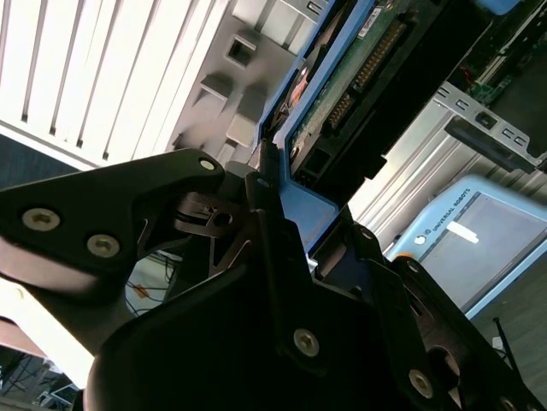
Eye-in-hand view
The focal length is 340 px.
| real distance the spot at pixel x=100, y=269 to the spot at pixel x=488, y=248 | 62 centimetres |
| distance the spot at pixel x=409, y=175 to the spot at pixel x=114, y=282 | 50 centimetres |
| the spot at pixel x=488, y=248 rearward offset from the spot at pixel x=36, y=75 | 10 centimetres |
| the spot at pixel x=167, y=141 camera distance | 49 centimetres |
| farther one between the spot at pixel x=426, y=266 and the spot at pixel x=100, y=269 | the spot at pixel x=426, y=266 |
